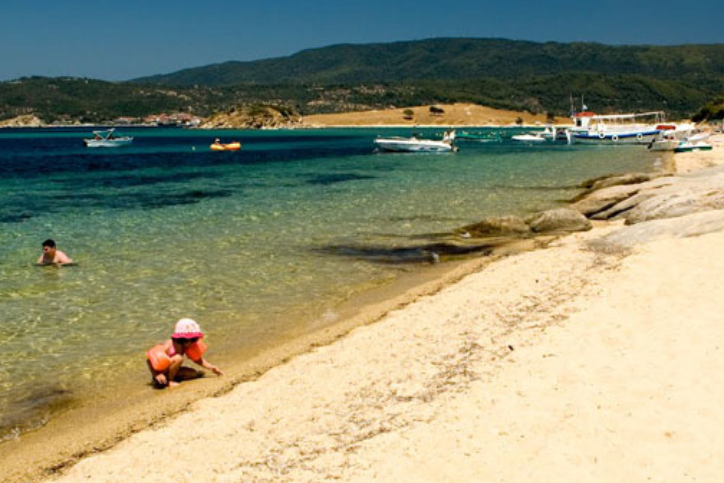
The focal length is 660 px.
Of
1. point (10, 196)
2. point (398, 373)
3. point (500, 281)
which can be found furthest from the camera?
point (10, 196)

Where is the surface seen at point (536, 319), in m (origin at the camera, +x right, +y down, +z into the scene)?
(2.93, 1.31, 11.01)

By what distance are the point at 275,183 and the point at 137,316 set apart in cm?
3014

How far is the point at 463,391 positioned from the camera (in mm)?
8267

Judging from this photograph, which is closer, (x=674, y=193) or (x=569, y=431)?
(x=569, y=431)

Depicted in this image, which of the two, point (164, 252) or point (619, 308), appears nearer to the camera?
point (619, 308)

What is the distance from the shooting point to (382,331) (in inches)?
468

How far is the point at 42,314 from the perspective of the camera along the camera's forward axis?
14489mm

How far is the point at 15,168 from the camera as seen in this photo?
6090cm

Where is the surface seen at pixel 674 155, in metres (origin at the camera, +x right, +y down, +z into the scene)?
(28.15, -7.70, 58.51)

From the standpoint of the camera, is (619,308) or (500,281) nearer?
(619,308)

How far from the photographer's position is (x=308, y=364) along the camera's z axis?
1060 cm

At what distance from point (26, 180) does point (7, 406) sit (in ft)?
144

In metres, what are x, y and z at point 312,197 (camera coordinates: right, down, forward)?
(-2.59, -2.31, 35.03)

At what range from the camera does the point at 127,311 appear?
14.6 metres

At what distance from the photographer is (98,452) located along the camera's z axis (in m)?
8.20

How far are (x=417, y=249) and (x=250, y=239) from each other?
5.94m

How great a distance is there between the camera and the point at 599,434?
6565mm

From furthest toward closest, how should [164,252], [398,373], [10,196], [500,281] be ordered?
[10,196]
[164,252]
[500,281]
[398,373]

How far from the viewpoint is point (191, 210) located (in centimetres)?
3068

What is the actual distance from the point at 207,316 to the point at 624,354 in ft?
28.4

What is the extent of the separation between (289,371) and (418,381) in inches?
92.5

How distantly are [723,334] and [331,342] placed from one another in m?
6.19
